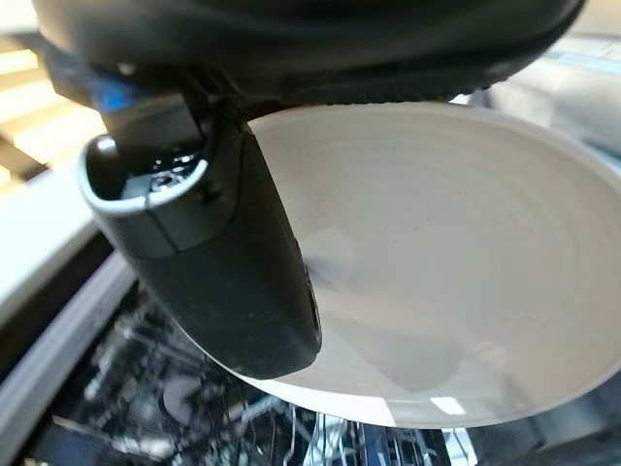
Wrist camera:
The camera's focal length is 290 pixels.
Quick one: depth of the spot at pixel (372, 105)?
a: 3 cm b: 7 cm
b

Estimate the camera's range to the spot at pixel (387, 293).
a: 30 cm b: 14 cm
b

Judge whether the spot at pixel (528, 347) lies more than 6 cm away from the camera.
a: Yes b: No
a

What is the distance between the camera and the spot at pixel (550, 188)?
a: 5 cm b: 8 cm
b

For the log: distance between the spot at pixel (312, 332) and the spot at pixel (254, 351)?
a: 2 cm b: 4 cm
a

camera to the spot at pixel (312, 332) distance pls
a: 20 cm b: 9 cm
b

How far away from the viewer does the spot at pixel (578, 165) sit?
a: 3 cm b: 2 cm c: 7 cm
c

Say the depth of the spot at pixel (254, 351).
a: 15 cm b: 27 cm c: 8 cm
c

